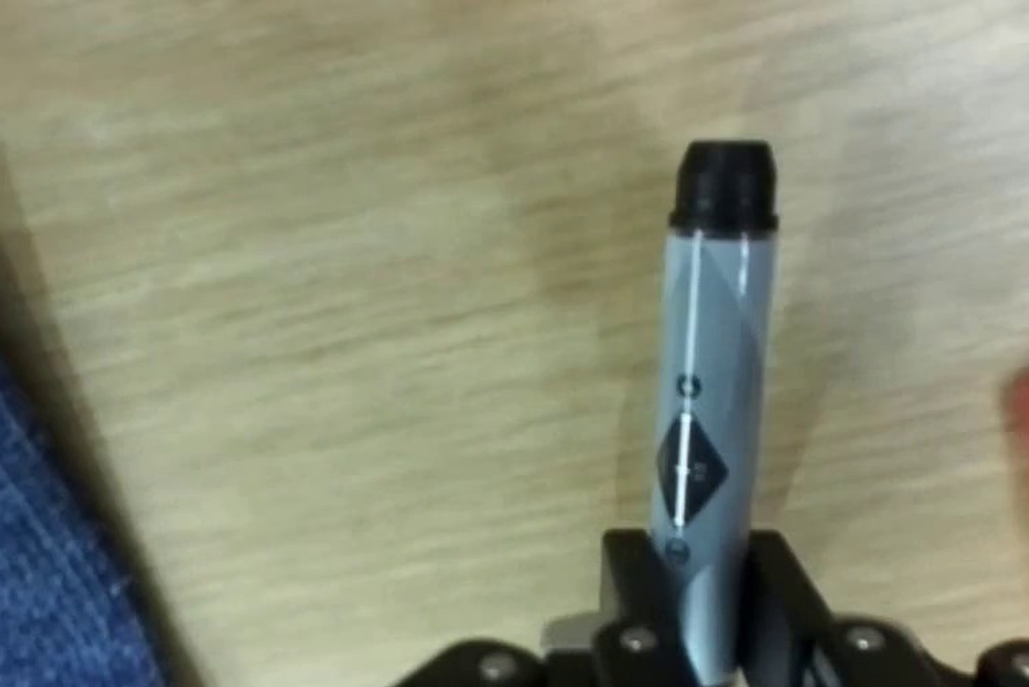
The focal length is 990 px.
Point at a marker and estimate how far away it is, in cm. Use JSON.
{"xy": [722, 217], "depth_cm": 13.9}
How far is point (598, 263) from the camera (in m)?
0.17
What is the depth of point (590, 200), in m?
0.16
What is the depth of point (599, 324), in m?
0.17
